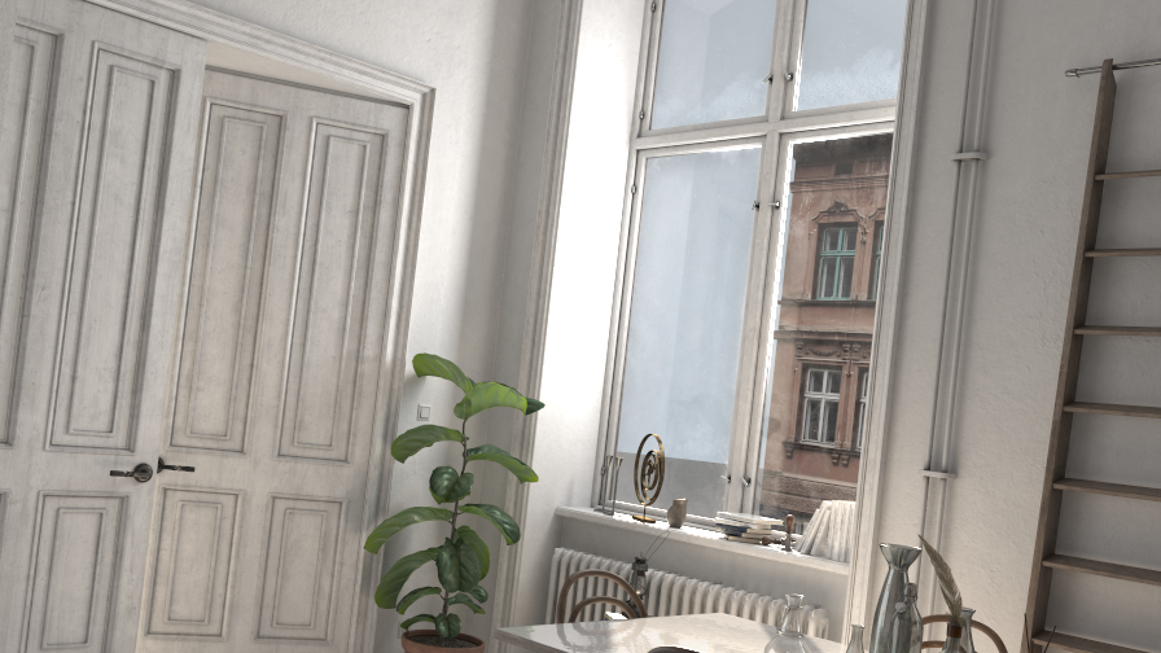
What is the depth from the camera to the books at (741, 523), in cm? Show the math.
Edges: (715, 521), (775, 521)
Real span parallel to the image plane: about 27.0 cm
Apparent span = 775 - 715 = 60 px
Focal length: about 1150 px
Depth = focal length * real span / apparent span = 1150 * 27.0 / 60 = 517.5 cm
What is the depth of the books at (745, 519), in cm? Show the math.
Edges: (715, 516), (782, 524)
Real span parallel to the image plane: about 30.3 cm
Apparent span = sqrt((782 - 715)^2 + (524 - 516)^2) = 67 px
Depth = focal length * real span / apparent span = 1150 * 30.3 / 67 = 520.1 cm
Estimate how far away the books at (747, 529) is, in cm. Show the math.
Edges: (717, 527), (771, 530)
Real span parallel to the image plane: about 24.0 cm
Apparent span = sqrt((771 - 717)^2 + (530 - 527)^2) = 54 px
Depth = focal length * real span / apparent span = 1150 * 24.0 / 54 = 511.1 cm
